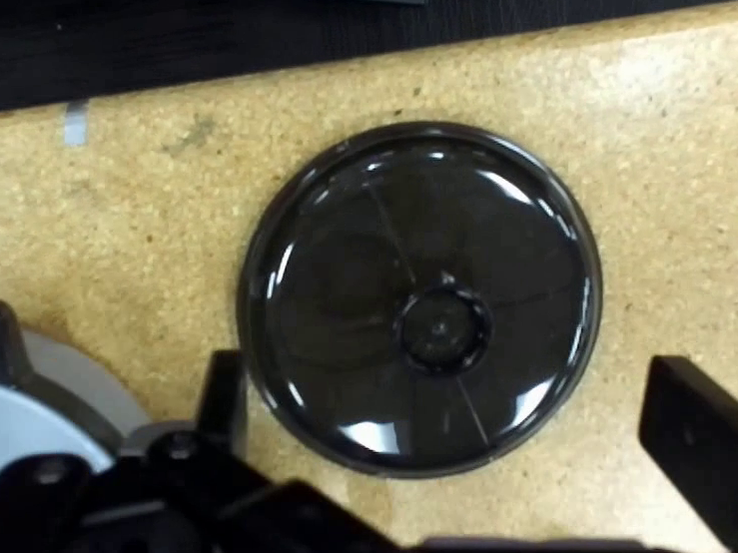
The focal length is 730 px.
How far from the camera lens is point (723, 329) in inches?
10.89

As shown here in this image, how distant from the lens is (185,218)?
0.240 meters

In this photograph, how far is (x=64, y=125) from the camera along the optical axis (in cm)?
22.8

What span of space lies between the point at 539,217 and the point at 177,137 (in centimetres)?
12.2

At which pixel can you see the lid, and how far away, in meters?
[419, 299], 0.246 meters

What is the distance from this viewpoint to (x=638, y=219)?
26.3cm

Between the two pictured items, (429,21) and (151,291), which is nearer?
(151,291)

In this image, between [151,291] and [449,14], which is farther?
[449,14]

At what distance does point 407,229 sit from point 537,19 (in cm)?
86.0

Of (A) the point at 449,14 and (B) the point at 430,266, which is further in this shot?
(A) the point at 449,14

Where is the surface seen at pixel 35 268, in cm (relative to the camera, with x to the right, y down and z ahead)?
(-11.1, -0.3, 23.5)

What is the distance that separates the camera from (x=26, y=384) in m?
0.192

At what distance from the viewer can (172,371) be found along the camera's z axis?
0.820 feet

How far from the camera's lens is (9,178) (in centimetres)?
22.8

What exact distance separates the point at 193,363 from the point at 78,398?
1.96 inches

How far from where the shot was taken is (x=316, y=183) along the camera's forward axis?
236 mm

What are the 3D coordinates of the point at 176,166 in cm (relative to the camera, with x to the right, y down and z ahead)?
(-6.3, -3.6, 23.6)

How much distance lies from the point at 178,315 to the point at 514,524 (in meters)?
0.150
